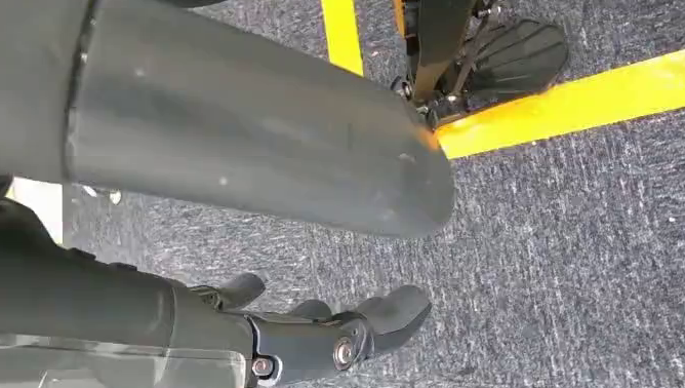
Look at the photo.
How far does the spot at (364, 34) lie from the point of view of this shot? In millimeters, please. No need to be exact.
Roughly 688 millimeters from the viewpoint.
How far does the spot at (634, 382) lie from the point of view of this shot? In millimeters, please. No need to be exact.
Roughly 496 millimeters from the viewpoint.
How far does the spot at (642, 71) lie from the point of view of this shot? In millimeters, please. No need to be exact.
Roughly 492 millimeters from the viewpoint.
